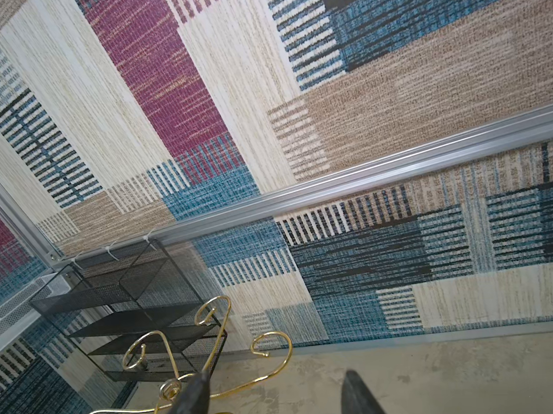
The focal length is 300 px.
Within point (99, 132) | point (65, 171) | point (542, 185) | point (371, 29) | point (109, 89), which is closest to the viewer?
point (371, 29)

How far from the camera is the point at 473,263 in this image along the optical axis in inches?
21.29

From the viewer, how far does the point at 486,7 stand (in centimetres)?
37.8

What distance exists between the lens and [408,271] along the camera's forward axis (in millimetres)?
581

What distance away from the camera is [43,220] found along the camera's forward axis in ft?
2.497

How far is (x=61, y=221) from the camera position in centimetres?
74.7

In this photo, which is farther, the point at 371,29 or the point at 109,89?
the point at 109,89

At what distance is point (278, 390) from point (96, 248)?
0.556 metres

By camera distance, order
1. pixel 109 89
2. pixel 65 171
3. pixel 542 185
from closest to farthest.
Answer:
pixel 542 185, pixel 109 89, pixel 65 171

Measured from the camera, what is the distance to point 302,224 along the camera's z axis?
0.595 m

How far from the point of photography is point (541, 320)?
549mm

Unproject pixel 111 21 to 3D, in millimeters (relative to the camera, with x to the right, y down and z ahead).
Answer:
(-260, -271, 482)

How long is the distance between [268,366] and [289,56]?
62.8 centimetres

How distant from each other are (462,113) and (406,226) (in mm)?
194

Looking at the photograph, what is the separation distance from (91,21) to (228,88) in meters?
0.238

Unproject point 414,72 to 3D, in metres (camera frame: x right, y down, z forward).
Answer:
(0.192, -0.174, 0.427)

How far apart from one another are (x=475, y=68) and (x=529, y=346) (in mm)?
442

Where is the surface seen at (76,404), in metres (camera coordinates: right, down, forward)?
(-0.534, 0.494, 0.775)

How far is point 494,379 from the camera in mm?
487

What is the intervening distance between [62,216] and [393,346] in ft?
2.681

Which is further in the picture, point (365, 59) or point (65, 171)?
point (65, 171)

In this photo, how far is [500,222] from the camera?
497 millimetres
